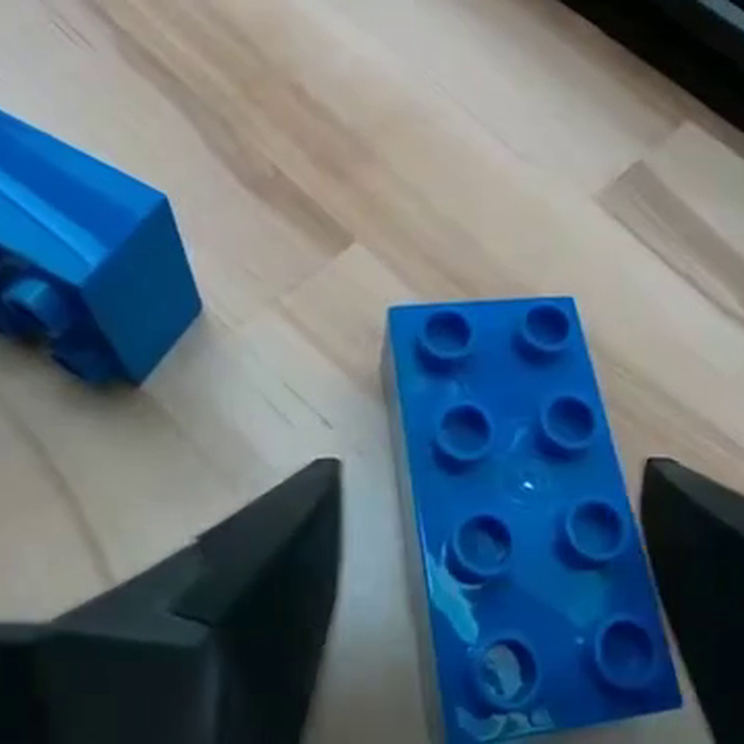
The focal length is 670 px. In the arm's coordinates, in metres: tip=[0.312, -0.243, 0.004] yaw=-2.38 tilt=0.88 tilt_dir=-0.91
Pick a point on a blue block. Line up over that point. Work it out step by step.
Blue block: at (9, 224)
Spot straight below the gripper: (488, 490)
Offset right in the image ≈ -0.072 m
Offset up in the image ≈ 0.026 m
Image right, in the arm's axes = (cos(yaw), sin(yaw)) = (cos(-2.38), sin(-2.38)) = (-0.724, -0.690)
Image up, in the arm's axes = (-sin(yaw), cos(yaw)) = (0.690, -0.724)
Move = offset right × image right + offset up × image up = -0.072 × (-0.724, -0.690) + 0.026 × (0.690, -0.724) = (0.070, 0.031) m
Goal = tip + move = (0.312, -0.243) + (0.070, 0.031) = (0.382, -0.212) m
Length of the move = √(0.070² + 0.031²) = 0.077 m
Lined up already (within 0.02 m)? 0.077 ≥ 0.02, so no
